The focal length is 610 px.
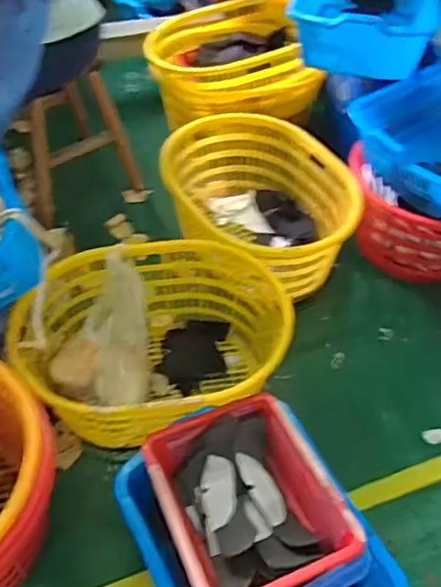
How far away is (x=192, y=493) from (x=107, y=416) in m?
0.259

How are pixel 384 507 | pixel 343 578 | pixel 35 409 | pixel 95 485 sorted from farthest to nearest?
pixel 95 485 > pixel 384 507 > pixel 35 409 > pixel 343 578

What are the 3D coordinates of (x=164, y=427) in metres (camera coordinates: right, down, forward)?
(-0.122, 0.294, 1.354)

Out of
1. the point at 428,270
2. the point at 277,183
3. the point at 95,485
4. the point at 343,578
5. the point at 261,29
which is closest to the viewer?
the point at 343,578

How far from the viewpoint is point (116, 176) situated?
228.2cm

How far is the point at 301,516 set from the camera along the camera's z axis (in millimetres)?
1216

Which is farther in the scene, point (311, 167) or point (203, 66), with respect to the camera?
point (203, 66)

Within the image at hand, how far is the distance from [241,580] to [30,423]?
1.542 feet

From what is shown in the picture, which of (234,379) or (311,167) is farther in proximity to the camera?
(311,167)

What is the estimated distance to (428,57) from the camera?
186.2 cm

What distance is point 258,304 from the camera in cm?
160.2

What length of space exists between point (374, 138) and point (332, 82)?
61.9cm

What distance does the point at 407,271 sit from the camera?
1.783 metres

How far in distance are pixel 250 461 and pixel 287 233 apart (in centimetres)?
89.2

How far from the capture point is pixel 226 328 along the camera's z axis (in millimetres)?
1653

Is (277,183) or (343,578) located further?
(277,183)

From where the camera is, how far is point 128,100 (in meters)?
2.828

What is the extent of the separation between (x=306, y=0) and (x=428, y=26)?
39.2 cm

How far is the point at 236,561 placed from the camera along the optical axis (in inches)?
43.71

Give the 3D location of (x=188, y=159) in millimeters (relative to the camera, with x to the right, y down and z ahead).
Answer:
(-104, -446, 2018)

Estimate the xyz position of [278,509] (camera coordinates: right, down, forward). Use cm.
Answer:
(11.2, 41.4, 117.6)

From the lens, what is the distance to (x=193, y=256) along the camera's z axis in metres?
1.677

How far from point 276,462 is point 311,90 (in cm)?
134.2
